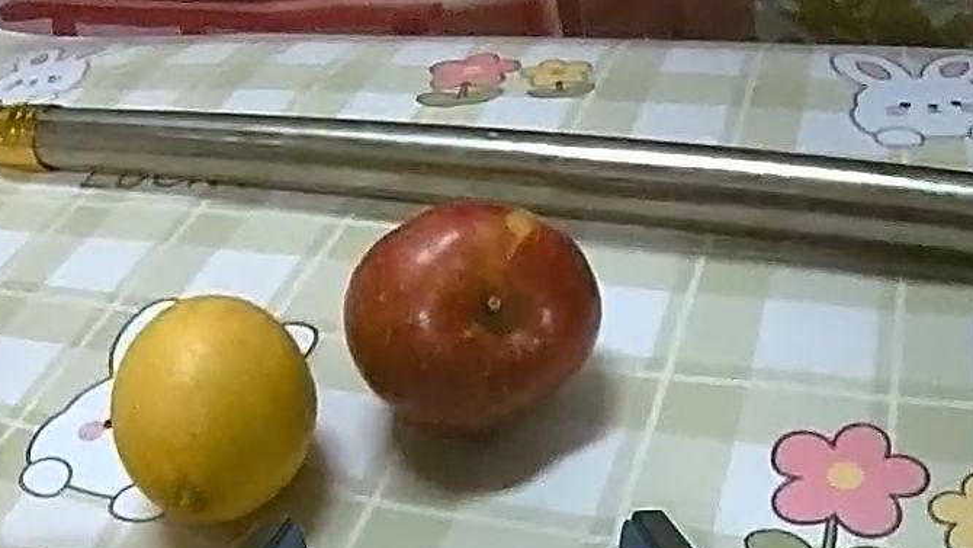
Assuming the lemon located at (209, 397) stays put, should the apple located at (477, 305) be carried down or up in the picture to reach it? down
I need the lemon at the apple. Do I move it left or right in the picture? right
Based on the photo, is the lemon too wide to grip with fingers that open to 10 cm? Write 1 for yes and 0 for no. 0
